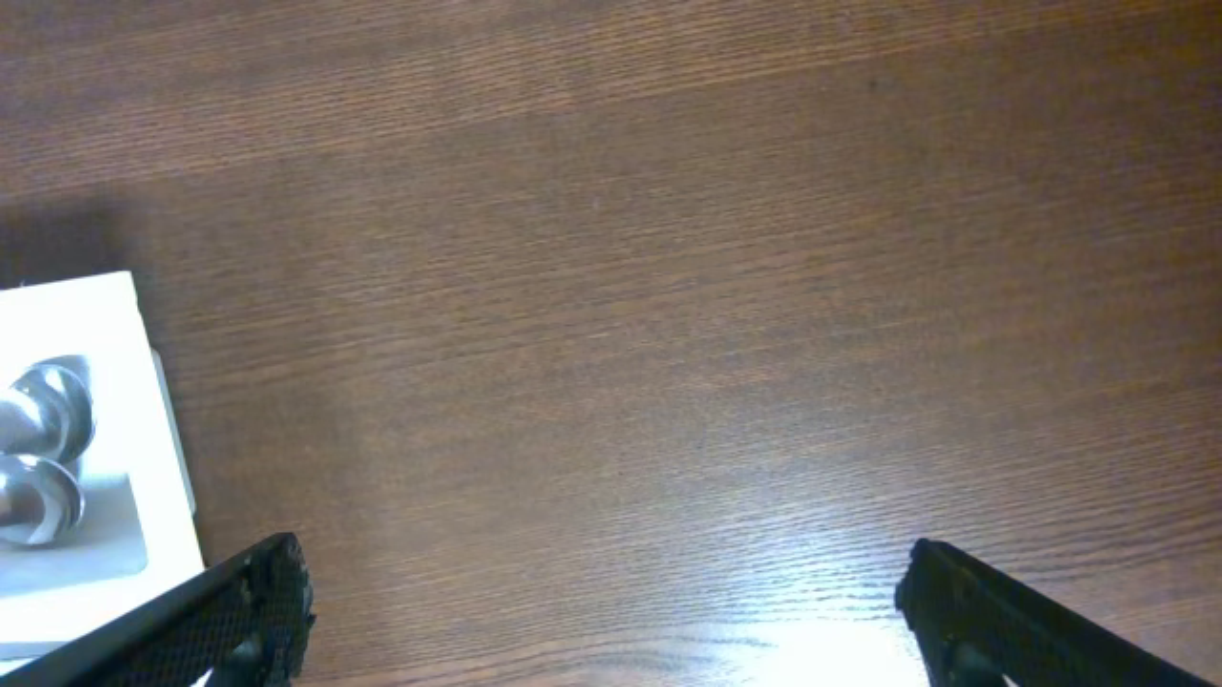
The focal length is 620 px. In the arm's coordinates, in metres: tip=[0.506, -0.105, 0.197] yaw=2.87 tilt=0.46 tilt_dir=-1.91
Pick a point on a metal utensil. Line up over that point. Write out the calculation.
Metal utensil: at (41, 489)
Where the gripper would land: (594, 426)
Offset right in the image ~ -0.224 m
Offset up in the image ~ -0.022 m
Image right, in the arm's axes = (cos(yaw), sin(yaw)) = (cos(2.87), sin(2.87)) = (-0.963, 0.268)
Image up, in the arm's axes = (-sin(yaw), cos(yaw)) = (-0.268, -0.963)
Move = offset right * image right + offset up * image up = -0.224 * (-0.963, 0.268) + (-0.022) * (-0.268, -0.963) = (0.222, -0.039) m
Target = tip + move = (0.506, -0.105) + (0.222, -0.039) = (0.728, -0.144) m
Distance to move = sqrt(0.222**2 + (-0.039)**2) = 0.225 m
Lined up already (within 0.02 m)? 0.225 >= 0.02, so no
